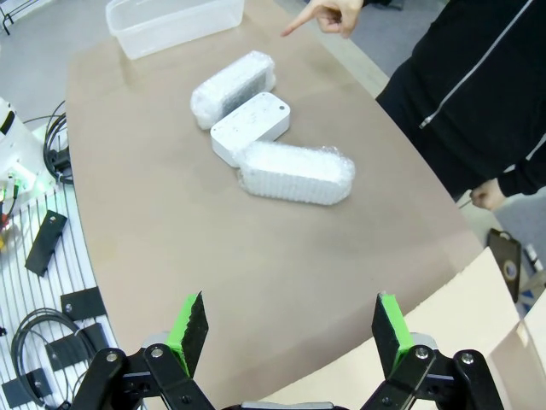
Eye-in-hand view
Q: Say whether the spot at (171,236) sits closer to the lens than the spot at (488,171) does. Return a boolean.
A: true
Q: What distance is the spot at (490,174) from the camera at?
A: It's roughly 58.4cm from the lens.
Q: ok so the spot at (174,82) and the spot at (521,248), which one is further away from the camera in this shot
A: Farther: the spot at (521,248)
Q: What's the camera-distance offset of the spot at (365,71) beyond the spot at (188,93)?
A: 128.3cm more distance.
